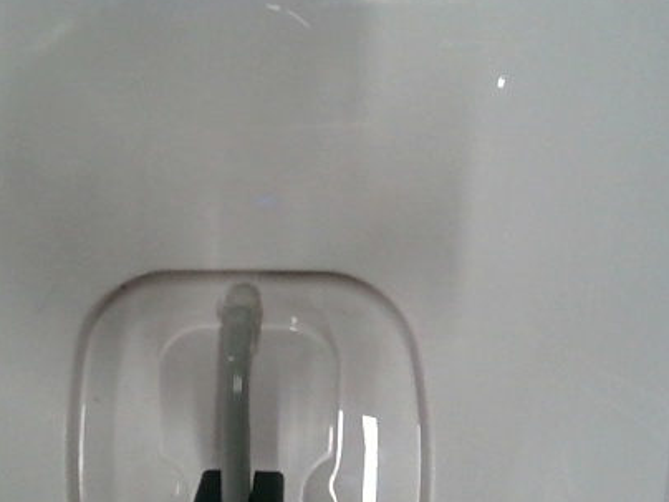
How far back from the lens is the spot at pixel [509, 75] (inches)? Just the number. 6.2
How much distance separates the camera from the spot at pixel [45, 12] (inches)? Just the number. 5.9
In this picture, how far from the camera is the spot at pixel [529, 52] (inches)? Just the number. 6.2
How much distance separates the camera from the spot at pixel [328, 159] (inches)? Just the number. 6.2
